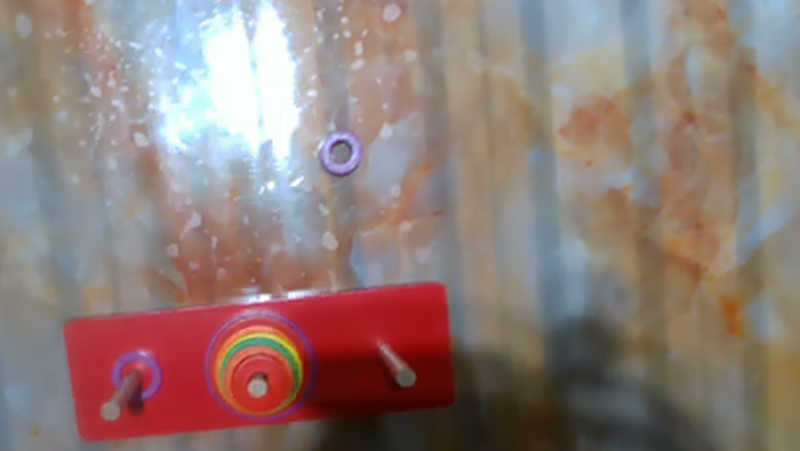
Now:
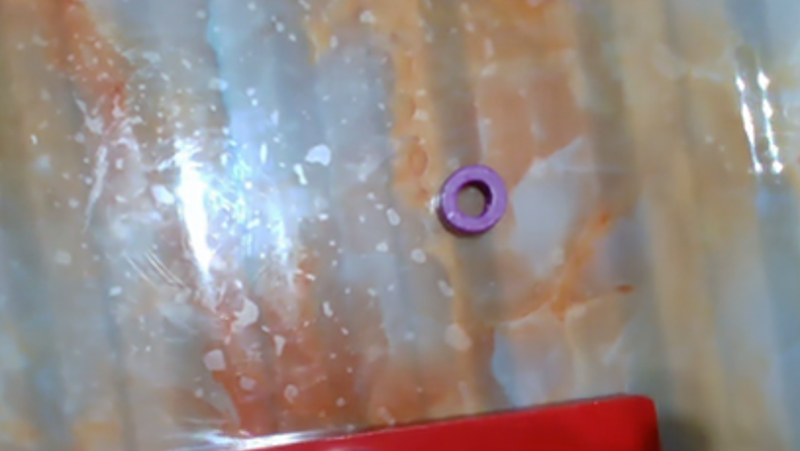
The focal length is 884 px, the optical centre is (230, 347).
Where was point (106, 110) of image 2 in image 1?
[104, 81]
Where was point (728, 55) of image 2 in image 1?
[518, 58]
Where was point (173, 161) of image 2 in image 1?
[147, 118]
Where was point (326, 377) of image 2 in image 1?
[244, 264]
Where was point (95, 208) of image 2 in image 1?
[96, 147]
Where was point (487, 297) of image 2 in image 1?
[349, 215]
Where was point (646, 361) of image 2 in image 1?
[447, 260]
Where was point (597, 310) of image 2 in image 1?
[418, 226]
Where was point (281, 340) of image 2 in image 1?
[215, 239]
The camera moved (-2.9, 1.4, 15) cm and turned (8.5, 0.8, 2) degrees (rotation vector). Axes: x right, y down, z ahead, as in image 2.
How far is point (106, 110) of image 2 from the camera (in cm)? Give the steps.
In image 1: (104, 81)
Lens distortion: small
Corrected for the turn = (104, 81) rotated by (-8.5, -0.8, -2) degrees = (89, 223)
Shift in y = 223 - 110 = 113 px
Pixels from centre = 223 - 347 = -124 px
Depth = (focal length * move down - pixels from centre * move ahead) / shift = (884 * 1.4 - (-124) * 15) / 113 = (1237.6 - (-1860)) / 113 = 3097.6 / 113 = 27.4 cm
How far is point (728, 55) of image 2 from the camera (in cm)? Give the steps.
In image 1: (518, 58)
Lens distortion: small
Corrected for the turn = (518, 58) rotated by (-8.5, -0.8, -2) degrees = (487, 189)
Shift in x = 487 - 728 = -241 px
Pixels from centre = 487 - 230 = 257 px
Depth = (focal length * move right - pixels from centre * move ahead) / shift = (884 * (-2.9) - 257 * 15) / (-241) = (-2563.6 - 3855) / (-241) = -6418.6 / (-241) = 26.6 cm
